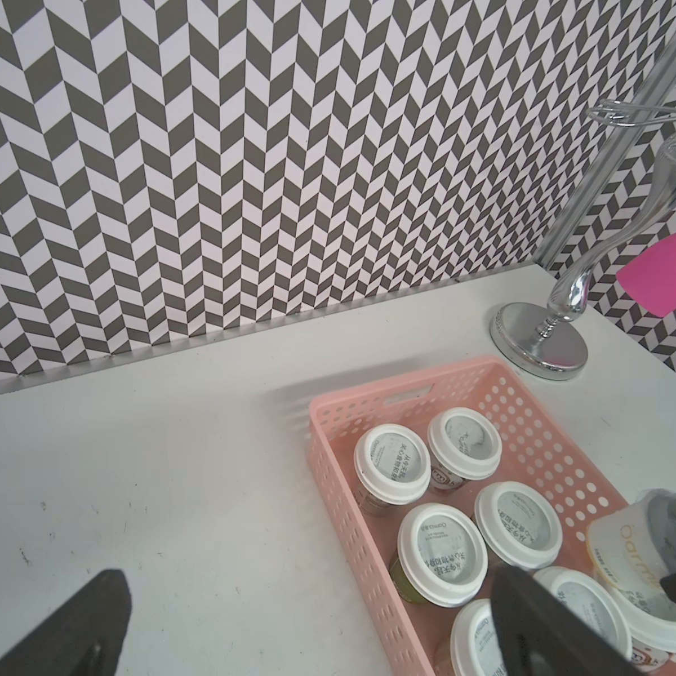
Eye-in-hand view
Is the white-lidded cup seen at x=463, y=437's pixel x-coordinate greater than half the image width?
yes
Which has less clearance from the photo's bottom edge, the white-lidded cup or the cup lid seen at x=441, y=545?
the cup lid
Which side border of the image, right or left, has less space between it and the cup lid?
right
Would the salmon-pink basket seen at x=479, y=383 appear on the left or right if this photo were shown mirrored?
left
